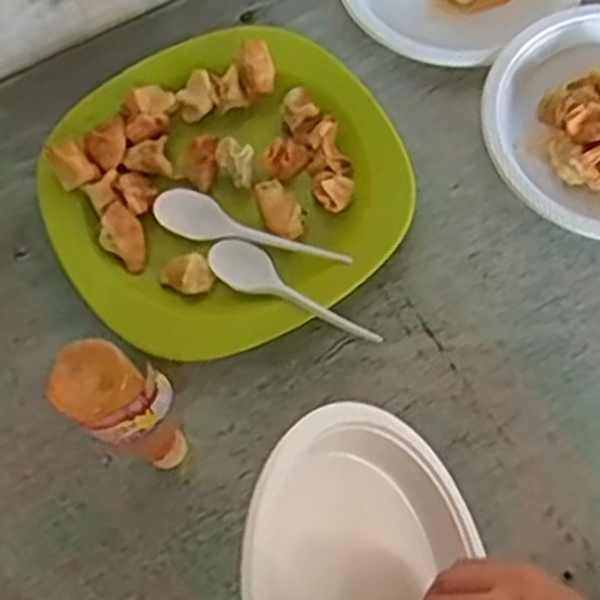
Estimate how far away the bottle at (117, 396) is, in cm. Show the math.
Edges: (52, 364), (189, 445)
Physical size parallel to the image plane: about 9.2 cm
Size in the image = sqrt((189 - 52)^2 + (445 - 364)^2) = 159 px
Focal length: about 880 px
Depth = focal length * physical size / size in the image = 880 * 9.2 / 159 = 50.9 cm
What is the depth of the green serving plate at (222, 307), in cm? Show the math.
Edges: (69, 282), (377, 102)
Physical size parallel to the image plane: about 26.3 cm
Size in the image = sqrt((377 - 69)^2 + (282 - 102)^2) = 357 px
Depth = focal length * physical size / size in the image = 880 * 26.3 / 357 = 64.8 cm
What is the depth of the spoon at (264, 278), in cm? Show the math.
Edges: (207, 252), (382, 339)
Physical size parallel to the image plane: about 13.4 cm
Size in the image = sqrt((382 - 207)^2 + (339 - 252)^2) = 195 px
Depth = focal length * physical size / size in the image = 880 * 13.4 / 195 = 60.5 cm
